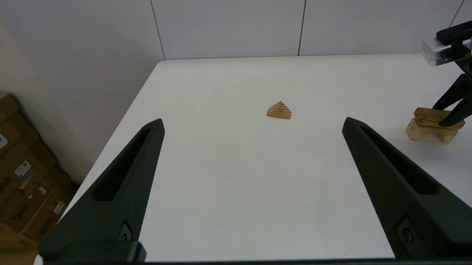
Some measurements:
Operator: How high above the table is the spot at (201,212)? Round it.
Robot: 0cm.
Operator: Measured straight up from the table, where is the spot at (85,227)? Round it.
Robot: 23cm.
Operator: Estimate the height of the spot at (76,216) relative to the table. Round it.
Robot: 23cm.
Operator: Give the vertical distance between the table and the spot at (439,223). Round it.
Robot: 23cm.
